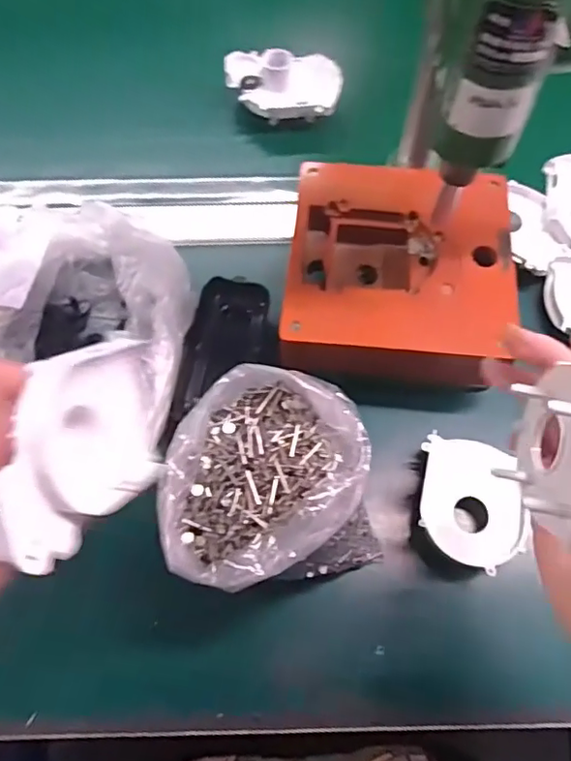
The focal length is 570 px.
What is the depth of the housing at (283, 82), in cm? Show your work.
Edge pixels: (225, 85), (343, 77)
Real span: about 10.7 cm
Apparent span = sqrt((343 - 225)^2 + (85 - 77)^2) = 118 px
Depth = focal length * real span / apparent span = 570 * 10.7 / 118 = 51.7 cm
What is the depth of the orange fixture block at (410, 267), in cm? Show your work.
Edge pixels: (285, 275), (516, 275)
Real span: about 16.5 cm
Apparent span = 516 - 285 = 231 px
Depth = focal length * real span / apparent span = 570 * 16.5 / 231 = 40.7 cm
